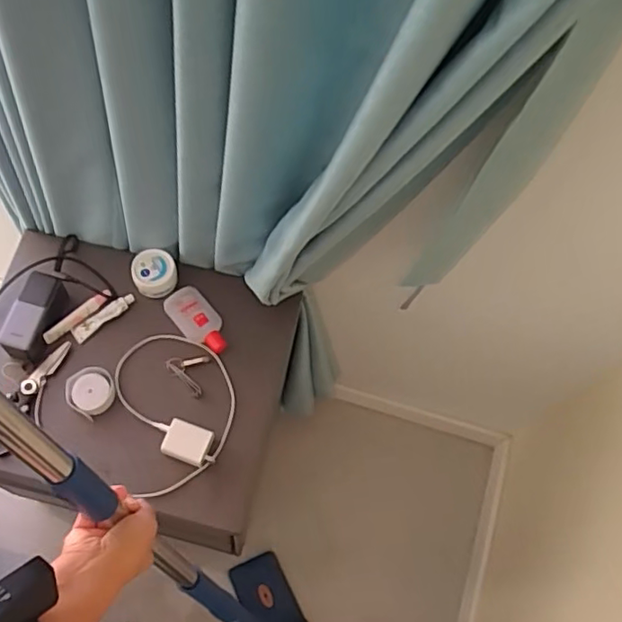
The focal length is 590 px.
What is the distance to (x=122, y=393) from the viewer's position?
33.14 inches

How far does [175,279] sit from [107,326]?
12.9 cm

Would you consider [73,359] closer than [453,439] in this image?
Yes

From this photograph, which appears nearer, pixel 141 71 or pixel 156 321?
pixel 141 71

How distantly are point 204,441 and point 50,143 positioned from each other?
44.2cm

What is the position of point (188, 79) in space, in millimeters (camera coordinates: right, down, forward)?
(-133, -232, 654)

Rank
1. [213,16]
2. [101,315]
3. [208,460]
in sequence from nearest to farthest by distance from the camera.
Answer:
[213,16], [208,460], [101,315]

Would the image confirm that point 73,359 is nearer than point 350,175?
No

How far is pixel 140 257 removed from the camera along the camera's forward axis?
913 mm

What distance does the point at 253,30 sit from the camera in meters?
0.572

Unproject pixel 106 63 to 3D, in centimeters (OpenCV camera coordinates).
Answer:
(-23.2, -26.6, 68.8)

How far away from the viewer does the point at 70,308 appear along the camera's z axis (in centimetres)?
88.5

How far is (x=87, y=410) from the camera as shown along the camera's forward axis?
0.814 meters

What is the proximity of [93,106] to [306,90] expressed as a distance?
10.82 inches

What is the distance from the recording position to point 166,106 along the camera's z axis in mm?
740

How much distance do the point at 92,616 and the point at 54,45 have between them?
0.586 metres

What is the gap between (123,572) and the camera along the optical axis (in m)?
0.418

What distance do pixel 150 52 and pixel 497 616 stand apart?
42.58 inches

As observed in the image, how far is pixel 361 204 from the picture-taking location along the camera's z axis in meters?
0.637

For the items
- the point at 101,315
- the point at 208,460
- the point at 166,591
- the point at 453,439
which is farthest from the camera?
the point at 166,591

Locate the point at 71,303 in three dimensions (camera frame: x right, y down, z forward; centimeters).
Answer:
(-37.4, -1.0, 88.8)

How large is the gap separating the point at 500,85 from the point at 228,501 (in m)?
0.580

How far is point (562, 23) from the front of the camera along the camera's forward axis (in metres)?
0.453
